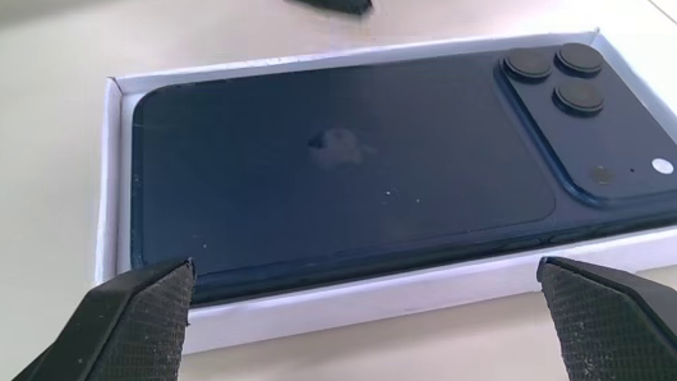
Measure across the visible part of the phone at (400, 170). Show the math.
Real span ≈ 16.6 cm
Edge pixels: (132, 201), (670, 139)
Apparent span = √((670 - 132)² + (201 - 139)²) = 542 px
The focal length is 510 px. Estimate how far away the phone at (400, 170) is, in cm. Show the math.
Distance from the camera = focal length · real span / apparent span = 510 · 16.6 / 542 = 15.6 cm
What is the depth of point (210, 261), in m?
0.126
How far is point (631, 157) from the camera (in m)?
0.153
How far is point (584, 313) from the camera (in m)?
0.085
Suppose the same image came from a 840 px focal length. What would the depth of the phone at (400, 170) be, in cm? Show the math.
Distance from the camera = focal length · real span / apparent span = 840 · 16.6 / 542 = 25.7 cm
